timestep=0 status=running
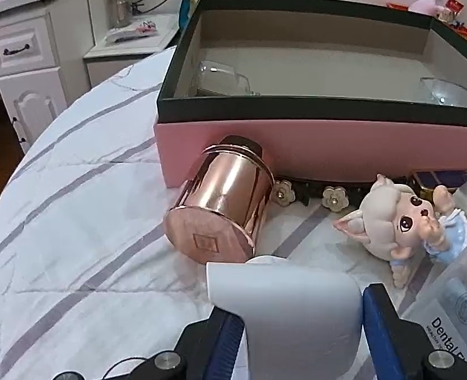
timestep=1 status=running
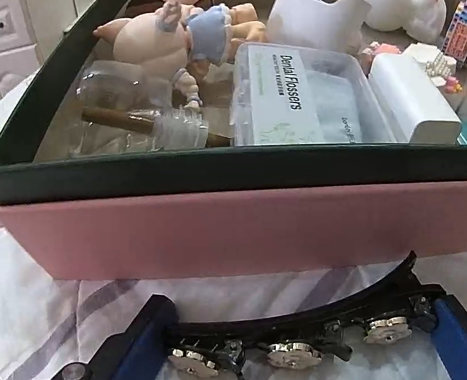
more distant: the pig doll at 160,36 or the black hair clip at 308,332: the pig doll
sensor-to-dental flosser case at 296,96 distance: 12 centimetres
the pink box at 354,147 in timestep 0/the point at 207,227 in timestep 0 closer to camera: the point at 207,227 in timestep 0
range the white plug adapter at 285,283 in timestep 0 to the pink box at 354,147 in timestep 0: 12 centimetres
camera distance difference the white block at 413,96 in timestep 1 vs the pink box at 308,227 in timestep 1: 2 centimetres
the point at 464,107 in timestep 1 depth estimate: 15 centimetres
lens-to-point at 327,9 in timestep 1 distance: 15 centimetres
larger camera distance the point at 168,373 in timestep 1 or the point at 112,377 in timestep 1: the point at 168,373 in timestep 1
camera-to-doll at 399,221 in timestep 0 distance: 15 centimetres
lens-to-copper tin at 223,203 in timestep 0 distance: 15 centimetres
